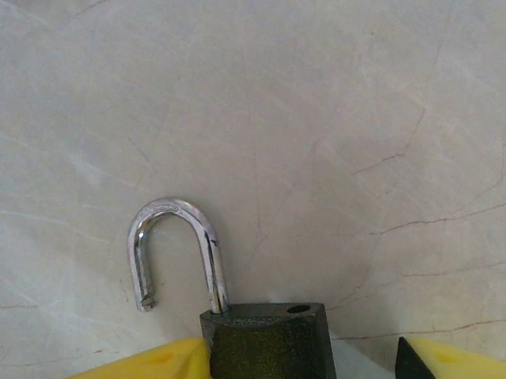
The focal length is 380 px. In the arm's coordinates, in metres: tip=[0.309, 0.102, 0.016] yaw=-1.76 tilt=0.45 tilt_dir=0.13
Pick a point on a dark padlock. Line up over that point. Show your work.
Dark padlock: pixel (271, 373)
Spot straight below the gripper: (303, 358)
Offset right in the image ≈ -0.006 m
Offset up in the image ≈ 0.000 m
Image right, in the arm's axes = (cos(yaw), sin(yaw)) = (cos(-1.76), sin(-1.76)) = (-0.188, -0.982)
Image up, in the arm's axes = (-sin(yaw), cos(yaw)) = (0.982, -0.188)
Move = offset right × image right + offset up × image up = -0.006 × (-0.188, -0.982) + 0.000 × (0.982, -0.188) = (0.001, 0.006) m
Goal = tip + move = (0.309, 0.102) + (0.001, 0.006) = (0.310, 0.108) m
Length of the move = √(0.001² + 0.006²) = 0.006 m
Lined up before moving (within 0.02 m)? 0.006 < 0.02, so yes
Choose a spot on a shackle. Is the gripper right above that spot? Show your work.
Shackle: pixel (214, 265)
Spot straight below the gripper: (303, 358)
Offset right in the image ≈ -0.024 m
Offset up in the image ≈ 0.022 m
Image right, in the arm's axes = (cos(yaw), sin(yaw)) = (cos(-1.76), sin(-1.76)) = (-0.188, -0.982)
Image up, in the arm's axes = (-sin(yaw), cos(yaw)) = (0.982, -0.188)
Move = offset right × image right + offset up × image up = -0.024 × (-0.188, -0.982) + 0.022 × (0.982, -0.188) = (0.026, 0.019) m
Goal = tip + move = (0.309, 0.102) + (0.026, 0.019) = (0.335, 0.121) m
Length of the move = √(0.026² + 0.019²) = 0.032 m
Lined up (within 0.02 m)? 0.032 ≥ 0.02, so no
